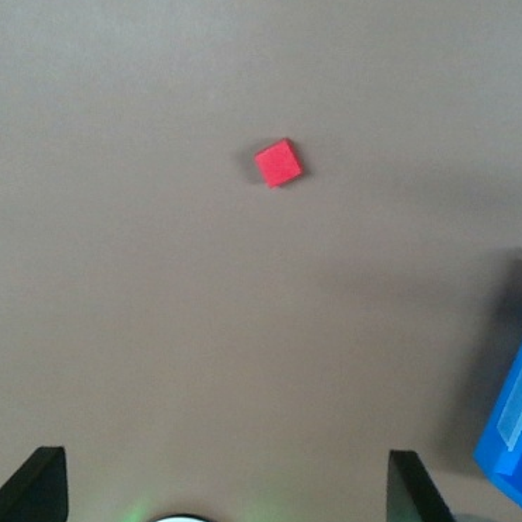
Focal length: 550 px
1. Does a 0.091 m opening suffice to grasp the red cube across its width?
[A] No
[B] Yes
[B] Yes
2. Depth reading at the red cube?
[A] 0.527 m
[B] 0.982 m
[A] 0.527 m
